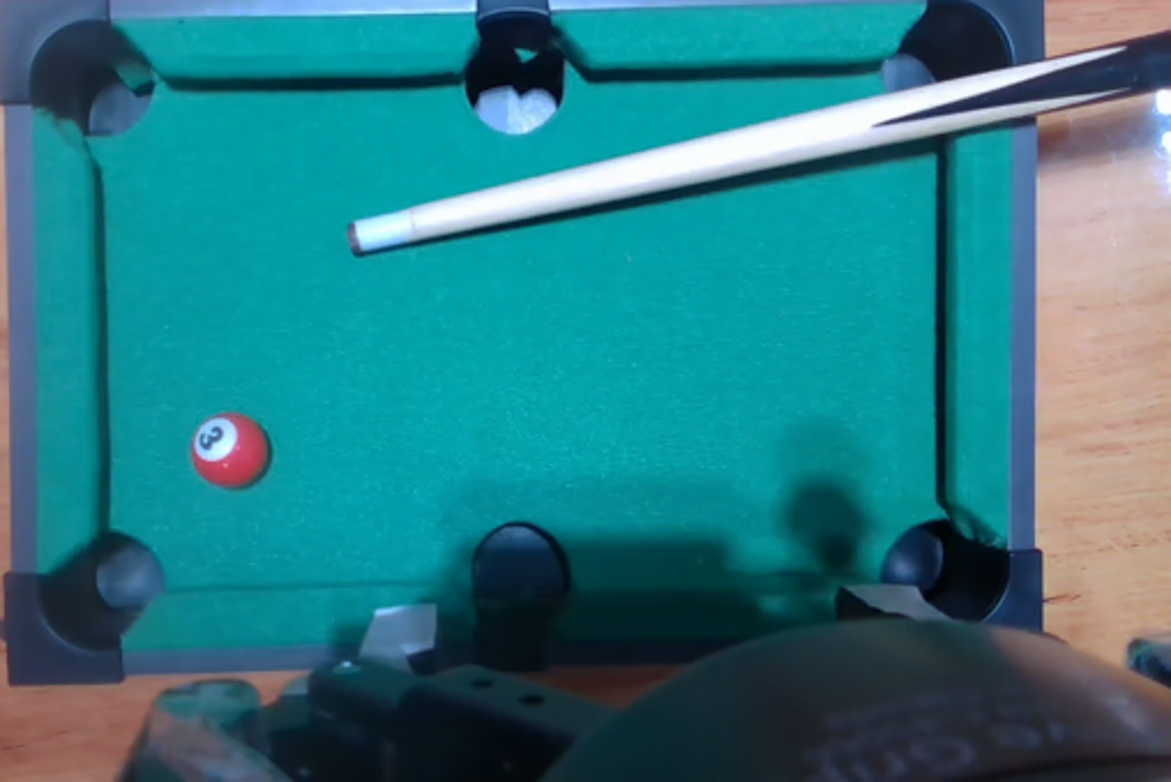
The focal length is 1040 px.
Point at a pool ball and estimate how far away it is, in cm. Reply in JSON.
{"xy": [231, 446], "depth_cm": 34.8}
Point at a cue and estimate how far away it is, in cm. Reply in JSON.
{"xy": [1116, 70], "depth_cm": 33.1}
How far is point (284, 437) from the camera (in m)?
0.371
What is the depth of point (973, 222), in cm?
35.3
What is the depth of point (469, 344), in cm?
37.1
